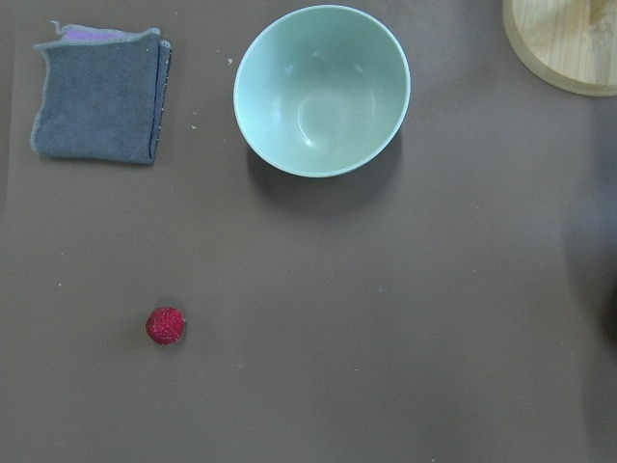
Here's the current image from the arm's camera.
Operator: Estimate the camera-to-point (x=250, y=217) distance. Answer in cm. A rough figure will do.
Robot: 39 centimetres
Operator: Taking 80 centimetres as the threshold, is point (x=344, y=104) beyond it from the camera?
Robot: nope
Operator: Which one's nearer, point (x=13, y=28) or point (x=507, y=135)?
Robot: point (x=507, y=135)
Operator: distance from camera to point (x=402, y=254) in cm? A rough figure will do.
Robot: 37 centimetres
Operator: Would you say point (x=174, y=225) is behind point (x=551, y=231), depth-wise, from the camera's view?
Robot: yep
